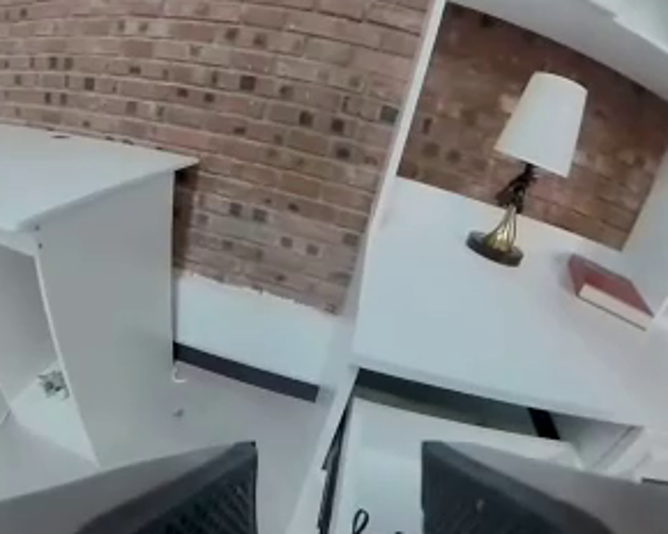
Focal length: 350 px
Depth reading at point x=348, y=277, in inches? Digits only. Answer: 41.8
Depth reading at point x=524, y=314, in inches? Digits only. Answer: 20.0
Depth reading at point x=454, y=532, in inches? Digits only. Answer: 3.0
